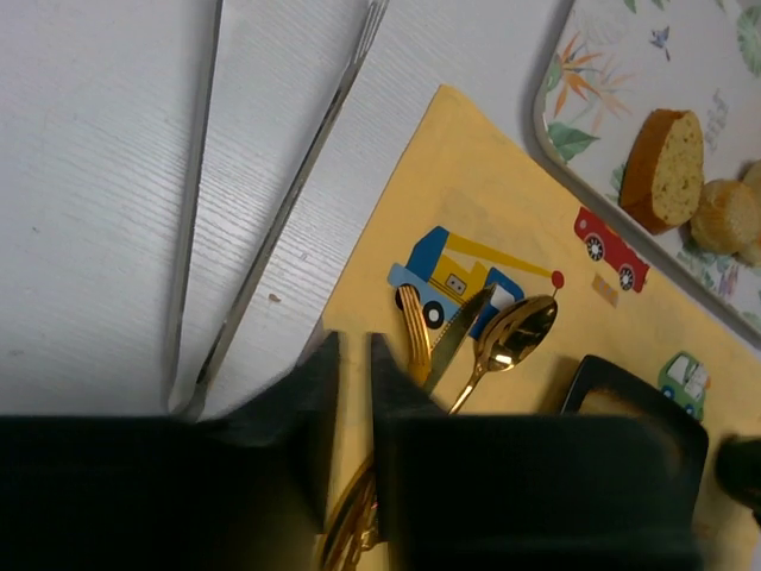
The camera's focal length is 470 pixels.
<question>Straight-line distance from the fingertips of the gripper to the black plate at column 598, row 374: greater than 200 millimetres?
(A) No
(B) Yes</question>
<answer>B</answer>
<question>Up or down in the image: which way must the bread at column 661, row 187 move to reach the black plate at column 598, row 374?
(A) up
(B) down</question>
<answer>B</answer>
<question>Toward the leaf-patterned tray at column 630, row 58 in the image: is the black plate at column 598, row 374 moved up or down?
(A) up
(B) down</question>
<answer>A</answer>
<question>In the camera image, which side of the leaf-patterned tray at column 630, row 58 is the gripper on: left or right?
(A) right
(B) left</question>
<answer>B</answer>
